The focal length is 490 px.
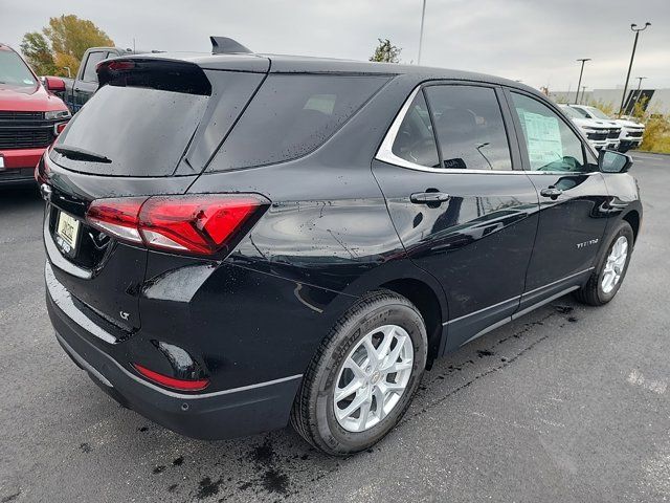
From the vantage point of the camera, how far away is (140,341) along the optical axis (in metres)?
1.70

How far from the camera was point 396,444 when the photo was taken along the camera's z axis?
2.31m

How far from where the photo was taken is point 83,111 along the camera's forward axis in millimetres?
2312

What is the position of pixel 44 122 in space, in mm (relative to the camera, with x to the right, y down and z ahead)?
(-3444, -1533, 5785)

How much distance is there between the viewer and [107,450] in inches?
86.1

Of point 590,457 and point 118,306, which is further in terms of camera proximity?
point 590,457

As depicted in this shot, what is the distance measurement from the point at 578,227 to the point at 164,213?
9.03ft

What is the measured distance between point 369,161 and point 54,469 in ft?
6.06

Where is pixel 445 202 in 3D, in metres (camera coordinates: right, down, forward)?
(0.51, -0.22, 2.25)

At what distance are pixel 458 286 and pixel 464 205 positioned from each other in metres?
0.40

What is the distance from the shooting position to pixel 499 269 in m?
2.68

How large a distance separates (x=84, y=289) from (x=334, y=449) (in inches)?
47.8

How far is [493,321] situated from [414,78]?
4.71ft

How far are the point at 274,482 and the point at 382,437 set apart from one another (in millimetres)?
544

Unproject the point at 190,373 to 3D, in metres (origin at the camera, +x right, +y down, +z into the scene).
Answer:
(-0.50, 0.42, 1.67)

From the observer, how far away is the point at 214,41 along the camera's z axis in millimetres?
2309

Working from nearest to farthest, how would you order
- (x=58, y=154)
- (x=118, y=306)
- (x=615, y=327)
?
(x=118, y=306)
(x=58, y=154)
(x=615, y=327)

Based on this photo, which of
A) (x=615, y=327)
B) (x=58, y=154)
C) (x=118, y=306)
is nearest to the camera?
(x=118, y=306)

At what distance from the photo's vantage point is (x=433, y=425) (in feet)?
8.04

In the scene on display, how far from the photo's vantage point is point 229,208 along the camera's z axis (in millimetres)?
1617

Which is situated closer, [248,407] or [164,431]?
[248,407]

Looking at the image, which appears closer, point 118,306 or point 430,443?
point 118,306

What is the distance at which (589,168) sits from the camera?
134 inches
